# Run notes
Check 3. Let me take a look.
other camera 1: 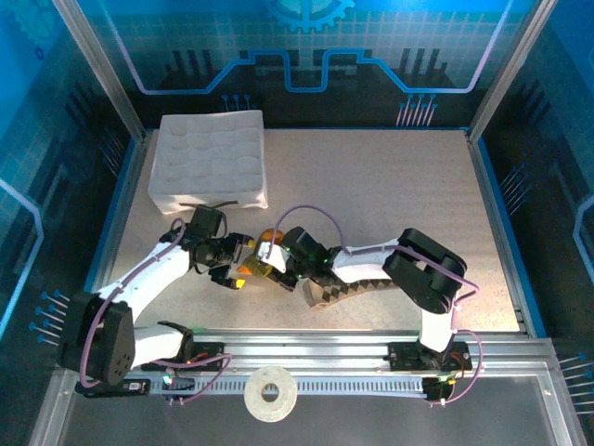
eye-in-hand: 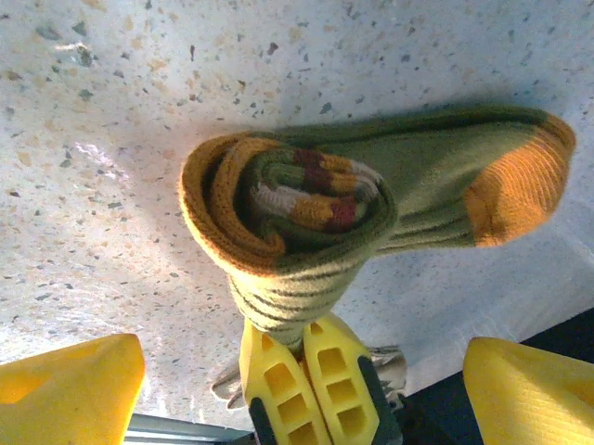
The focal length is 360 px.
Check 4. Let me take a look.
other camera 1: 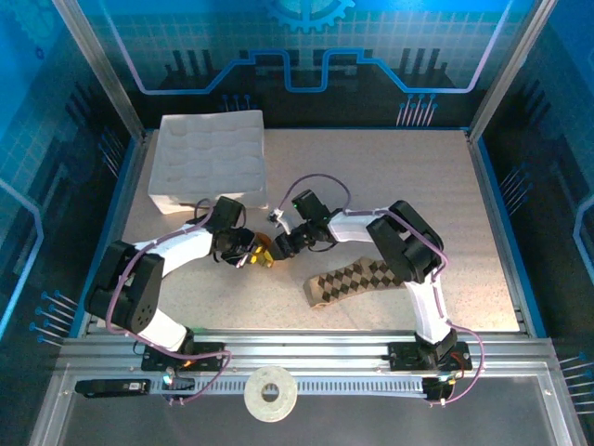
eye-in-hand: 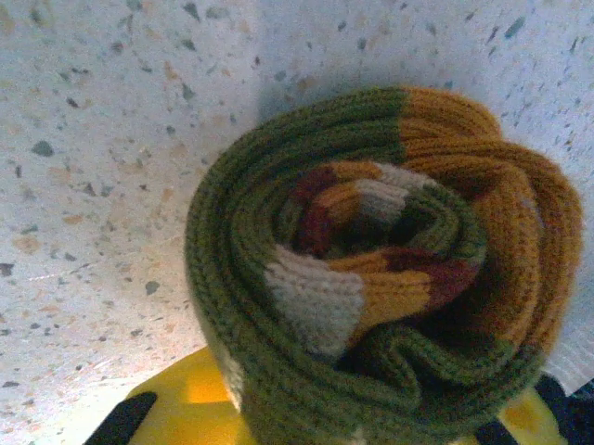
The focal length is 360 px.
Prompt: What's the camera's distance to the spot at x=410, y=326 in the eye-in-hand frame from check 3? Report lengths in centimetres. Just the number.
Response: 33.8

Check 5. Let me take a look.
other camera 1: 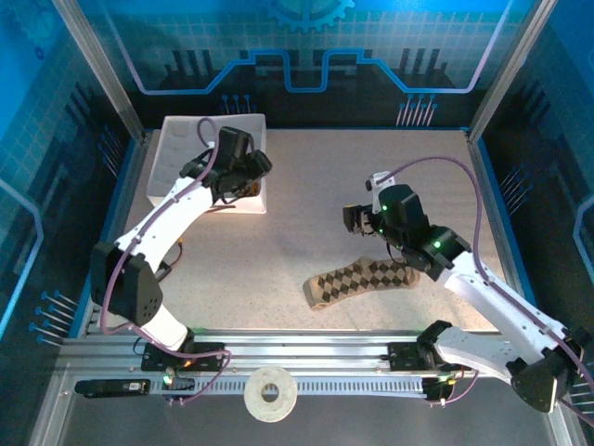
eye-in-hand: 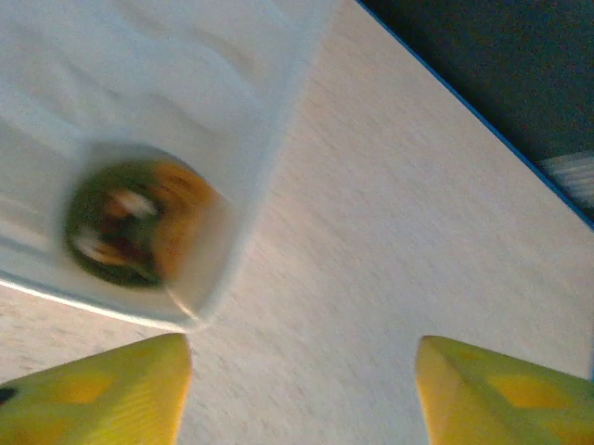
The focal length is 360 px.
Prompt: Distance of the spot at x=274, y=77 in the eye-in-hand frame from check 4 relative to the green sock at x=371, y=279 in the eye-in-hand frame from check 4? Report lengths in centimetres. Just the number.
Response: 4.1

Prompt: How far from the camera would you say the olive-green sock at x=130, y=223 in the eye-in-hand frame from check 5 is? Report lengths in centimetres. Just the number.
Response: 17.1

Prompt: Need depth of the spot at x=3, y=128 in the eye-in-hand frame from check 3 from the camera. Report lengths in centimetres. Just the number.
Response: 8.6

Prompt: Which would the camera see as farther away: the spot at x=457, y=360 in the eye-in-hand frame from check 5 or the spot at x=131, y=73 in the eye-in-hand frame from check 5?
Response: spot at x=131, y=73 in the eye-in-hand frame from check 5

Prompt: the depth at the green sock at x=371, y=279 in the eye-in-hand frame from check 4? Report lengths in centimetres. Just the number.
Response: 5.9

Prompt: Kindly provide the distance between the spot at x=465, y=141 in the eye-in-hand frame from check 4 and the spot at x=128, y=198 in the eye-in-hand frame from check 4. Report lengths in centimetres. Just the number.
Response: 6.8

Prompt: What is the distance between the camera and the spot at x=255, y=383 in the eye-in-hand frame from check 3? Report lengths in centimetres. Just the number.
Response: 13.9

